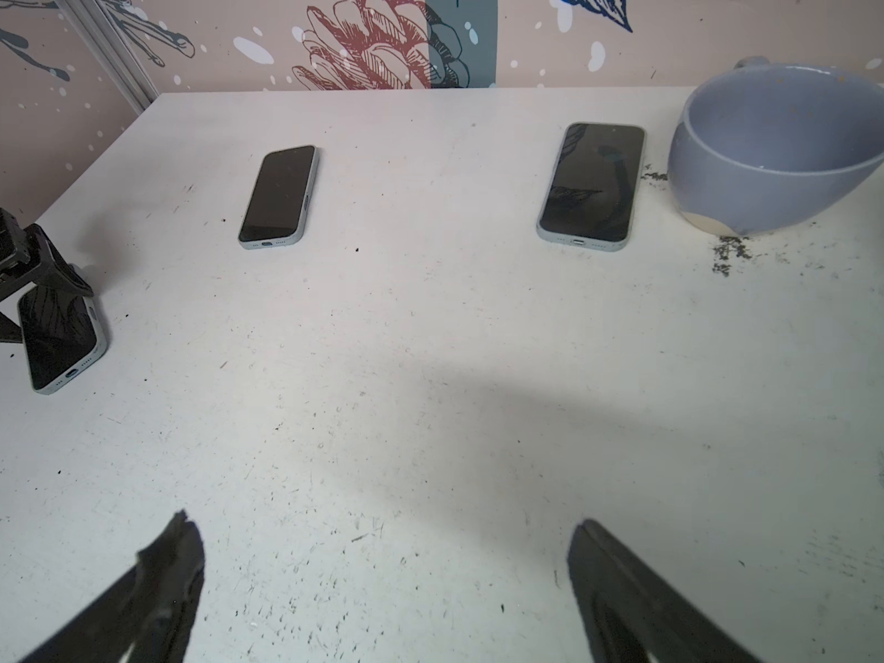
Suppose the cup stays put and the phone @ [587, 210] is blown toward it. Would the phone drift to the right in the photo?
yes

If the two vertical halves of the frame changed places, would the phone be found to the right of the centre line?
no

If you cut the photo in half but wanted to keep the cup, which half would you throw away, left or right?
left

